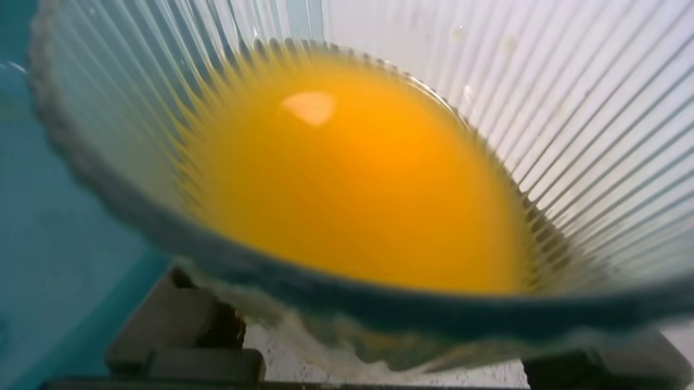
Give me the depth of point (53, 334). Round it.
6 inches
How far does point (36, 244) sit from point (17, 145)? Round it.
2 inches
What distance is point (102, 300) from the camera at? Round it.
6 inches
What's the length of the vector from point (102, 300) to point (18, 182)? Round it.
3 inches
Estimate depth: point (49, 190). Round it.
7 inches
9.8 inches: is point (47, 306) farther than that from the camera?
nope
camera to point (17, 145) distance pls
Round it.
7 inches
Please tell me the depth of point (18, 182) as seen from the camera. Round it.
7 inches
